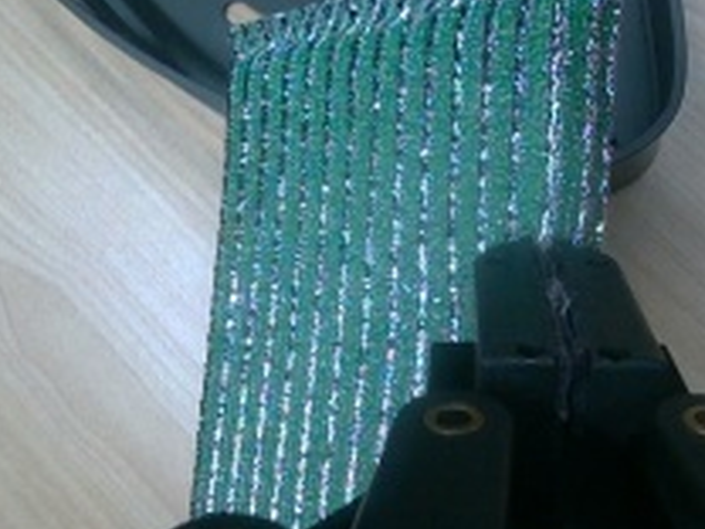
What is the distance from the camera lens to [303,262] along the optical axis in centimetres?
15.4

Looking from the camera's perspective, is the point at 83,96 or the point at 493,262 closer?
the point at 493,262

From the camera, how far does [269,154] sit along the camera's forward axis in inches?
6.53

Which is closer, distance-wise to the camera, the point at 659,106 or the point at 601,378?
the point at 601,378

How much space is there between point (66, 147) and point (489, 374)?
8.43 inches

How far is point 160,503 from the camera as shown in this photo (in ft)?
0.768

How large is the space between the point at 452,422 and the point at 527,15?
73mm

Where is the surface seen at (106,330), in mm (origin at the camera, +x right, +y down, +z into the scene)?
(-76, 21, 245)

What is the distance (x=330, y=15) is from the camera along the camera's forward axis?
6.14 inches

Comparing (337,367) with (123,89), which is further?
(123,89)

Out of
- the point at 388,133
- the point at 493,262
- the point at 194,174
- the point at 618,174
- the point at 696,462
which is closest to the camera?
the point at 696,462

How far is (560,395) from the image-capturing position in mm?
77

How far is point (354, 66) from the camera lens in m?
0.148

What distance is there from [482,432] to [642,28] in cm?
17.8

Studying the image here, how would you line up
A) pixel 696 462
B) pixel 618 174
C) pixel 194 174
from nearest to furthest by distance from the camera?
pixel 696 462 < pixel 618 174 < pixel 194 174

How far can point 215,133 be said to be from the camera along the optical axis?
24.3 centimetres

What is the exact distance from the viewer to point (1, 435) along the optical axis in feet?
0.822

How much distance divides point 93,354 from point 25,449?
0.037 metres

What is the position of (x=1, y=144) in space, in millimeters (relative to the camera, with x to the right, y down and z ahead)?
(-114, -40, 263)

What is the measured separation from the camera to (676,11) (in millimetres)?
183

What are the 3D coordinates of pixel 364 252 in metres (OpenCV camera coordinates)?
(0.003, -0.002, 0.141)

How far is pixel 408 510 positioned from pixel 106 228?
208 mm

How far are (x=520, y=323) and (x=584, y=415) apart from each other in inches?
0.55
